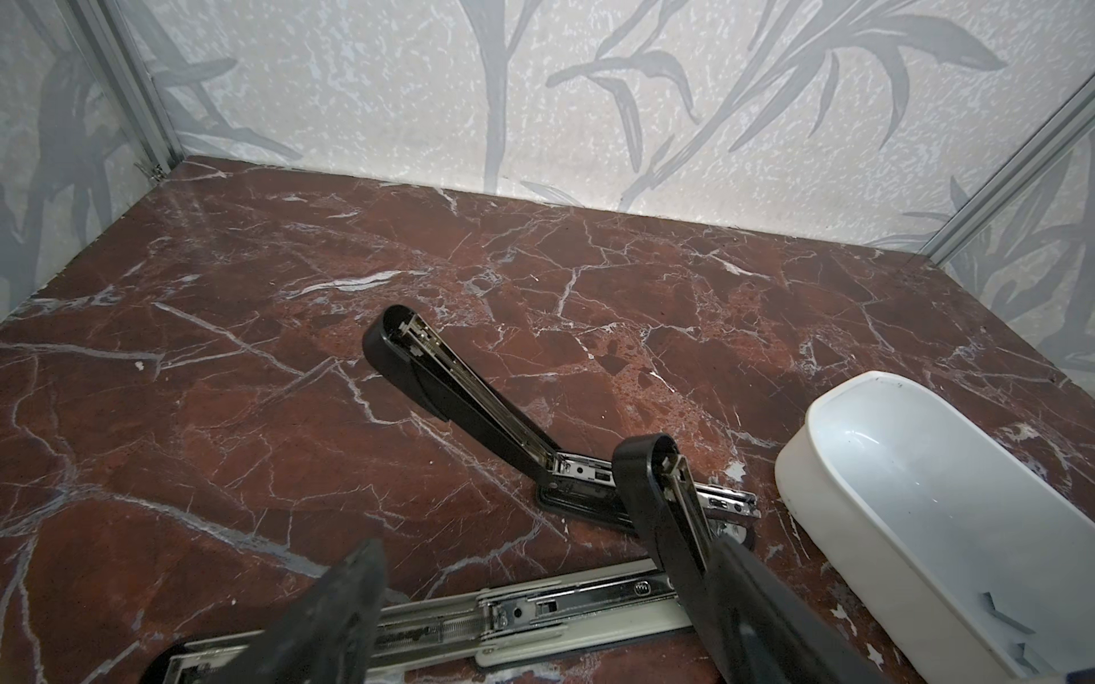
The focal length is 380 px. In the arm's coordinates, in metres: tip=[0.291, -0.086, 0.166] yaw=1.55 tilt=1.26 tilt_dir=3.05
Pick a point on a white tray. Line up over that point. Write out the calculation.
White tray: at (937, 525)
Going straight down, the gripper lands at: (485, 658)
Offset right in the image ≈ 0.362 m
Offset up in the image ≈ 0.087 m
Image right, in the arm's axes = (cos(yaw), sin(yaw)) = (cos(1.55), sin(1.55)) = (0.021, 1.000)
Image up, in the arm's axes = (-sin(yaw), cos(yaw)) = (-1.000, 0.021)
Move = offset right * image right + offset up * image up = 0.362 * (0.021, 1.000) + 0.087 * (-1.000, 0.021) = (-0.079, 0.364) m
New position = tip + move = (0.291, -0.086) + (-0.079, 0.364) = (0.212, 0.278) m
Length of the move = sqrt((-0.079)^2 + 0.364^2) = 0.372 m
Already lined up (within 0.02 m)? 0.372 >= 0.02, so no
